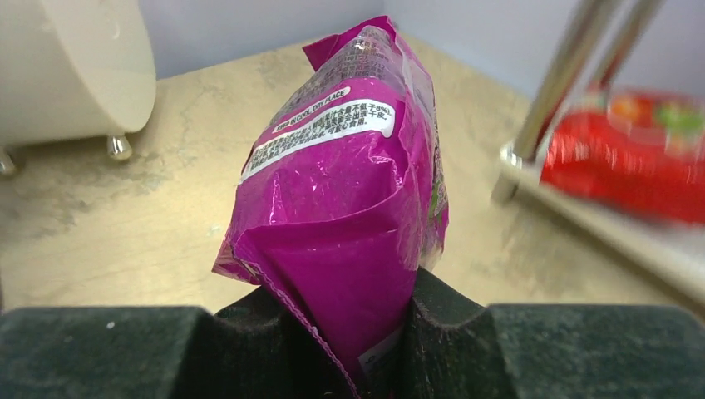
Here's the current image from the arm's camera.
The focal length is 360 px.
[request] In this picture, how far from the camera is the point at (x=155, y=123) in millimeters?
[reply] ~504 millimeters
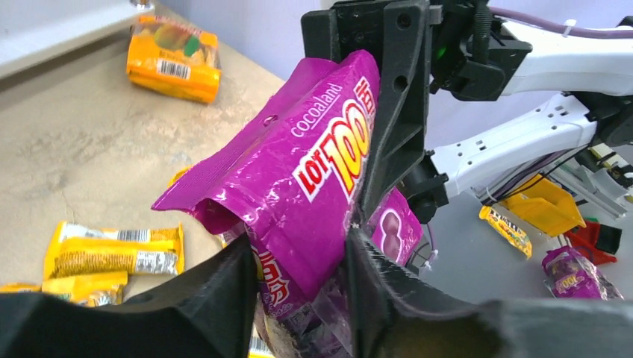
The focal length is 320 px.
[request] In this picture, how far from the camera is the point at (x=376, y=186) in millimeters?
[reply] ~187 millimeters
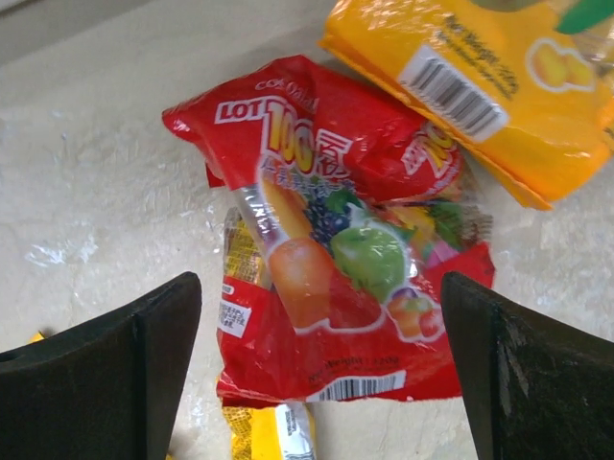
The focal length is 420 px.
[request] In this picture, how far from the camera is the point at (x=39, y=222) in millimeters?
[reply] ~253 millimeters
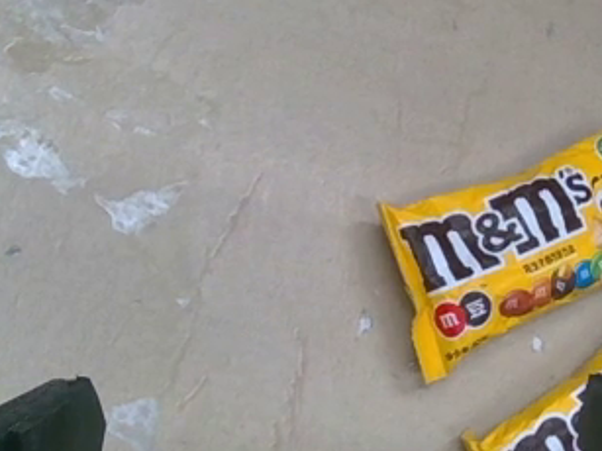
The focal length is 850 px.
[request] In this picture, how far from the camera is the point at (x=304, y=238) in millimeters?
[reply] ~302 millimeters
